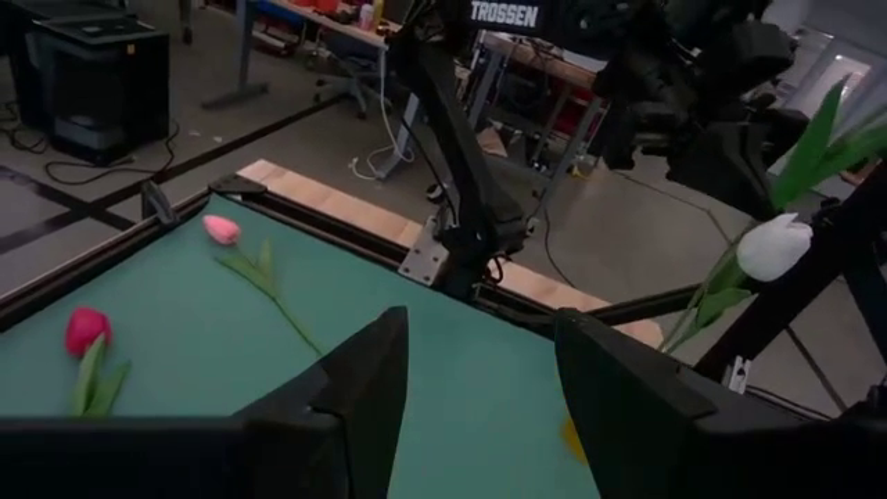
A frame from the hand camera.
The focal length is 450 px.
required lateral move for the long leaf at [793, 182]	right
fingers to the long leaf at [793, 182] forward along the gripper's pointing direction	8.2 inches
